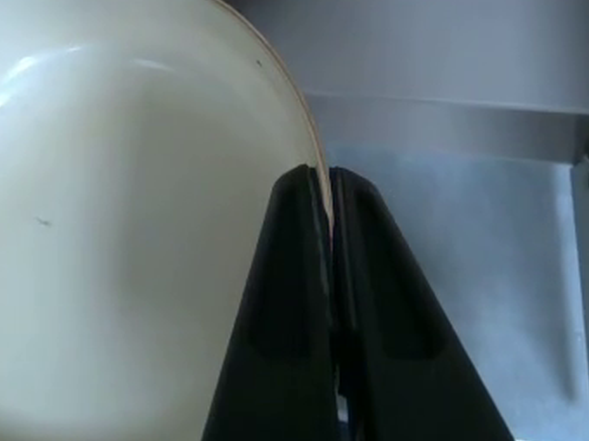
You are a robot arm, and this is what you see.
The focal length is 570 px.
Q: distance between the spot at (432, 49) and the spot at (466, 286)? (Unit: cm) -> Approx. 45 cm.
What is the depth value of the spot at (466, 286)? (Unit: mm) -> Approx. 885 mm.
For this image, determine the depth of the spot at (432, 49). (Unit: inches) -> Approx. 22 in.
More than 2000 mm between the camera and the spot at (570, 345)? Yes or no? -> No.
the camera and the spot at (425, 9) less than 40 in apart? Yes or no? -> Yes.
